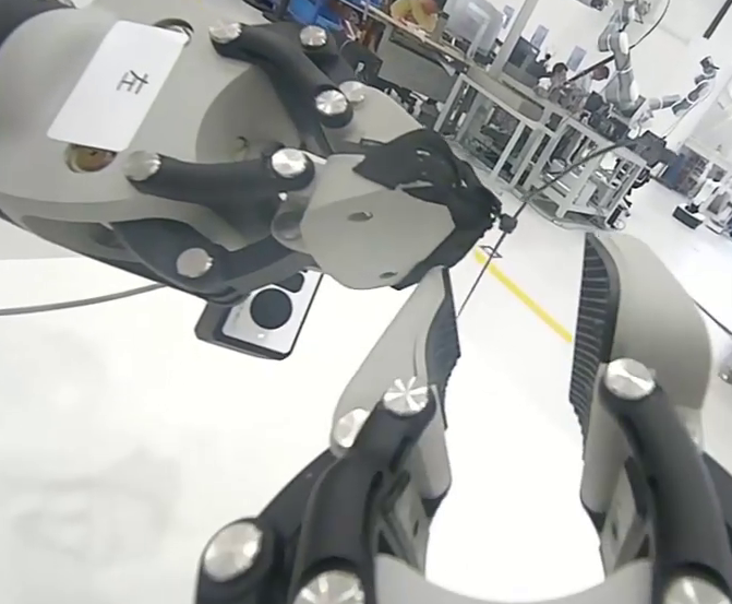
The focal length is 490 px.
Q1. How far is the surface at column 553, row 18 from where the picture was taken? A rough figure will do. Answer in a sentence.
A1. I'd say 14 feet.

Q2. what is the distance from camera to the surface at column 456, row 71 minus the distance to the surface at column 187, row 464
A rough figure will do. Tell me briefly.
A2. 12 feet behind.

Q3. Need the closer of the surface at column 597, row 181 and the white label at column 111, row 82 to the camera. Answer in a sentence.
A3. The white label at column 111, row 82 is closer to the camera.

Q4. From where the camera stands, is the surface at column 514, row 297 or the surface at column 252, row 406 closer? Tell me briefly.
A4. Should be the surface at column 252, row 406.

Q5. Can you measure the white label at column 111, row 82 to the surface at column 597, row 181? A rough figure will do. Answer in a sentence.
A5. I'd say 15 feet.

